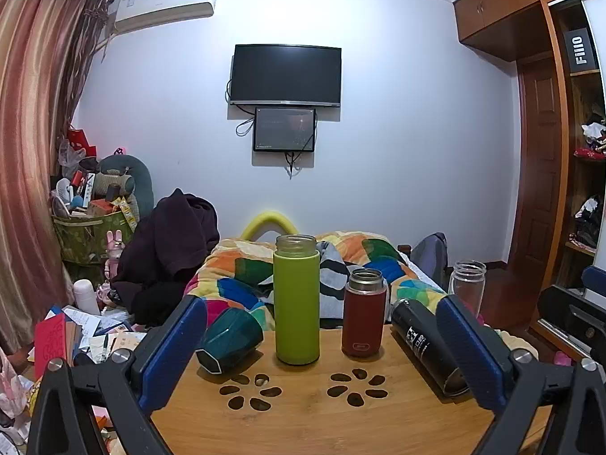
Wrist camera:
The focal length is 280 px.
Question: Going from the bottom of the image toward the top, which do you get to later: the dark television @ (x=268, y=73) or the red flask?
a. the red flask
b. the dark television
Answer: b

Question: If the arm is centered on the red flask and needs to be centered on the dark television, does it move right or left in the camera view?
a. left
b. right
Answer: a

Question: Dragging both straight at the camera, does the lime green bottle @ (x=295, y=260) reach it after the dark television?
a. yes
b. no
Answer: b

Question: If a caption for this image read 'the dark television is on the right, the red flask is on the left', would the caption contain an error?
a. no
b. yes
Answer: b

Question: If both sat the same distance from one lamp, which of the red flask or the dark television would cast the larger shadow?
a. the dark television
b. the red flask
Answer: a

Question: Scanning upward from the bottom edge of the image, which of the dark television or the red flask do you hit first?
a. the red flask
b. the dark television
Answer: a

